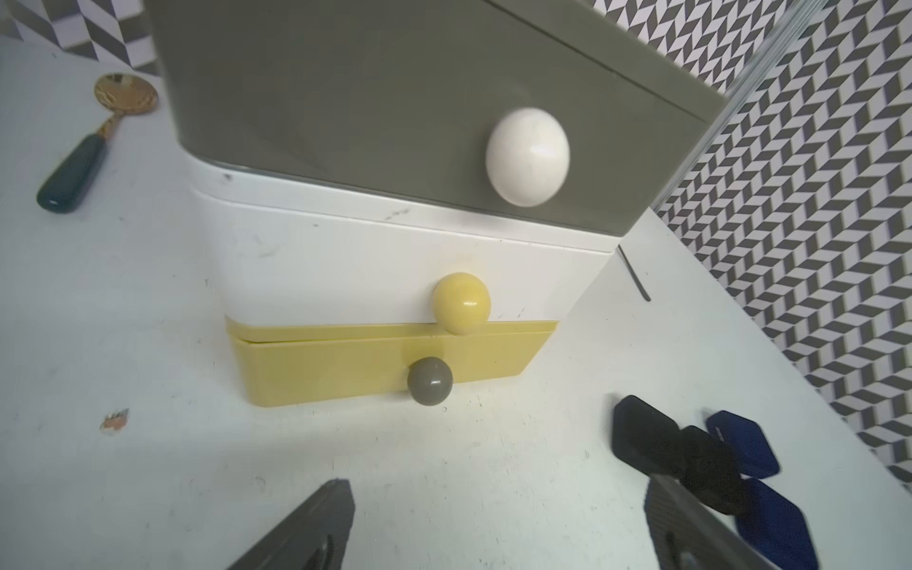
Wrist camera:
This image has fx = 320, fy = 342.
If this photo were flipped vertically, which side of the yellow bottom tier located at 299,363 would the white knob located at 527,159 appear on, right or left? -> Right.
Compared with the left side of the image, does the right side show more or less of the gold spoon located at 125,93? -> Less.
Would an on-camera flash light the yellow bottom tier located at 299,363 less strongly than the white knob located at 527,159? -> Yes.
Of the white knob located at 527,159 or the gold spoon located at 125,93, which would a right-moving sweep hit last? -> The white knob.
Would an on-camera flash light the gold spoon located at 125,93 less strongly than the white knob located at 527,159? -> Yes.
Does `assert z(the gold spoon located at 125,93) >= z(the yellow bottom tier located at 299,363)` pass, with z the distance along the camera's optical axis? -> Yes.
